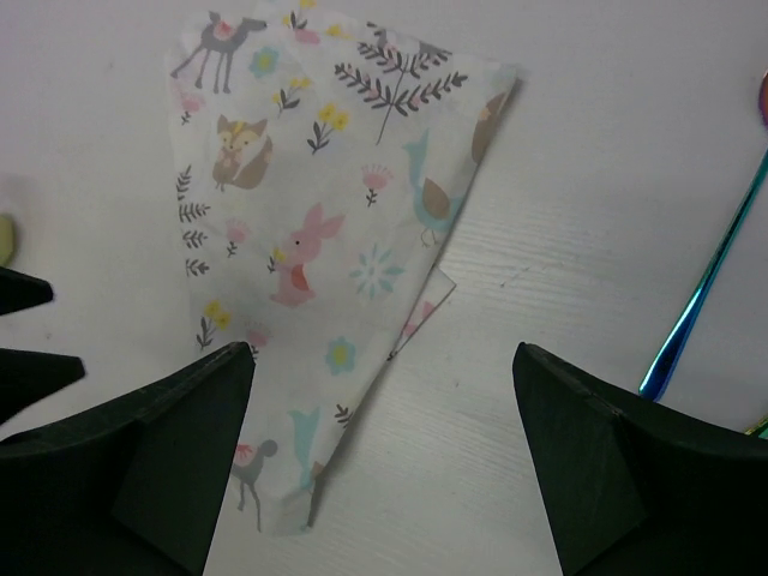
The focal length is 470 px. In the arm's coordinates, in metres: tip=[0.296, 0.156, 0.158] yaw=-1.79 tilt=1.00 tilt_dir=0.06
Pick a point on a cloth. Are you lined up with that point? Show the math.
Cloth: pixel (324, 240)
Spot straight below the gripper: (483, 339)
Gap right in the picture ≈ -0.112 m
Gap up in the picture ≈ 0.071 m
Picture right, in the arm's axes = (cos(yaw), sin(yaw)) = (cos(-1.79), sin(-1.79)) = (-0.217, -0.976)
Picture up, in the arm's axes = (-sin(yaw), cos(yaw)) = (0.976, -0.217)
Move = gap right × picture right + gap up × picture up = -0.112 × (-0.217, -0.976) + 0.071 × (0.976, -0.217) = (0.094, 0.094) m
New position = tip + move = (0.296, 0.156) + (0.094, 0.094) = (0.390, 0.250) m
Distance to move = √(0.094² + 0.094²) = 0.133 m
Lined up (within 0.02 m)? 0.133 ≥ 0.02, so no
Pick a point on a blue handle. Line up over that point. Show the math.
Blue handle: pixel (699, 299)
Spot straight below the gripper: (483, 339)
Gap right in the picture ≈ 0.116 m
Gap up in the picture ≈ 0.023 m
Picture right, in the arm's axes = (cos(yaw), sin(yaw)) = (cos(-1.79), sin(-1.79)) = (-0.217, -0.976)
Picture up, in the arm's axes = (-sin(yaw), cos(yaw)) = (0.976, -0.217)
Move = gap right × picture right + gap up × picture up = 0.116 × (-0.217, -0.976) + 0.023 × (0.976, -0.217) = (-0.003, -0.118) m
New position = tip + move = (0.296, 0.156) + (-0.003, -0.118) = (0.293, 0.038) m
Distance to move = √((-0.003)² + (-0.118)²) = 0.118 m
Already lined up (within 0.02 m)? 0.118 ≥ 0.02, so no
